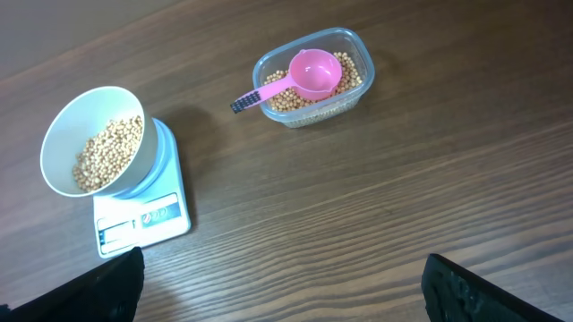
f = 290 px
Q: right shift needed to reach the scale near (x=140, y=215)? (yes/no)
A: no
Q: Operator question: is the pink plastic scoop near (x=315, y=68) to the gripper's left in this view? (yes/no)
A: no
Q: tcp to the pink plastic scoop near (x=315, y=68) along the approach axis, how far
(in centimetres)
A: 38
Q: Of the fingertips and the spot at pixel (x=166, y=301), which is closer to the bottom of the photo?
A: the spot at pixel (x=166, y=301)
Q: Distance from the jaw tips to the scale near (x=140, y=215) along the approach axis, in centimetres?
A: 29
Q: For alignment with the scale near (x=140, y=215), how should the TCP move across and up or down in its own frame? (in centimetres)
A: 22 to the left / 19 down
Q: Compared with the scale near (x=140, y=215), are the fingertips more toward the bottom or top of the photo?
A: bottom
